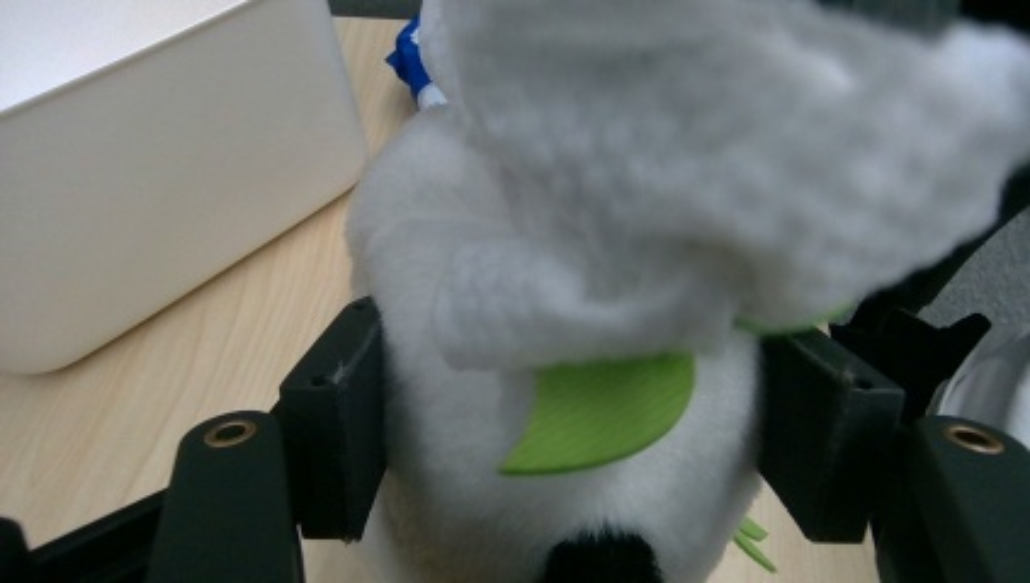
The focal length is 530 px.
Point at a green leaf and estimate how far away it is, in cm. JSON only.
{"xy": [608, 414], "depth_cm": 7.4}
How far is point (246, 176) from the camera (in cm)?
28.8
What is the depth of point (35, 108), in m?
0.201
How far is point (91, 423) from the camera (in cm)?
28.4
